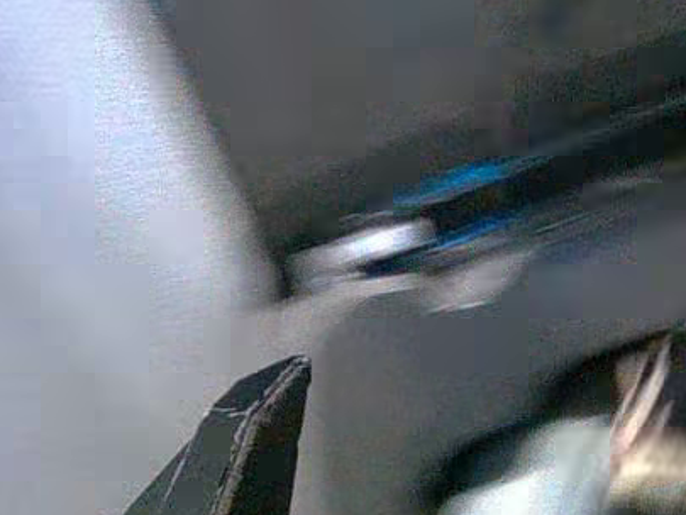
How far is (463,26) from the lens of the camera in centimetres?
27.4

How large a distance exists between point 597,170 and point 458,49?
3.07 inches

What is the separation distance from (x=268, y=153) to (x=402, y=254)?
0.226 feet

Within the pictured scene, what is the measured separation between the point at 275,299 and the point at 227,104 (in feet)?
0.279

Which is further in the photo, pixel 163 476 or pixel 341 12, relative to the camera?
pixel 341 12

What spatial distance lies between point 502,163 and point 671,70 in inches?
3.22

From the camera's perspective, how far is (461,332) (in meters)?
0.278

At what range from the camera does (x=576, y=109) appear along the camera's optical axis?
28.8 centimetres

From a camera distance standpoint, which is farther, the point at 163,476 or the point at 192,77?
the point at 192,77

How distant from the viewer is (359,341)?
0.902 ft

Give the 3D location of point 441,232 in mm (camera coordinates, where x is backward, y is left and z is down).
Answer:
(-294, -42, -10)

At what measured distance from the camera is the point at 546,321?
281 mm

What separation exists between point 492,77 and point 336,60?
0.064 m

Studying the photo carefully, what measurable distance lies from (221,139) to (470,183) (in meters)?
0.105

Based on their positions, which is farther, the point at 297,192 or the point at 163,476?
the point at 297,192

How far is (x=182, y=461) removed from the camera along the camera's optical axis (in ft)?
0.271

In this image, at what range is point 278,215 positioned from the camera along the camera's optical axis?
298mm

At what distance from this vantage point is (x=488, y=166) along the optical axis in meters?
0.294

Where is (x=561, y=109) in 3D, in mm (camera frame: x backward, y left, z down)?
(-288, -93, -63)

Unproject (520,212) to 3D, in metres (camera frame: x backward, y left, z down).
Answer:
(-0.289, -0.076, -0.019)

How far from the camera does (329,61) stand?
27.7 centimetres
